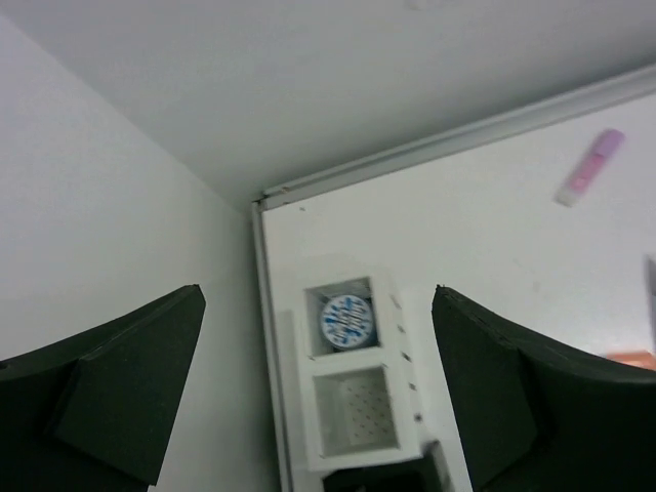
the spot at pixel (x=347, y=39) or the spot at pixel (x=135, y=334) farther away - The spot at pixel (x=347, y=39)
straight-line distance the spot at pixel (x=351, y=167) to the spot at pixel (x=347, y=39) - 21.5cm
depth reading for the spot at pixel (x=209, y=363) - 56.1cm
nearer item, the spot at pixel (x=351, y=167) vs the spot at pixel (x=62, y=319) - The spot at pixel (x=62, y=319)
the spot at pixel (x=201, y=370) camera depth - 54.1cm
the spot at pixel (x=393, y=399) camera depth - 37.5cm
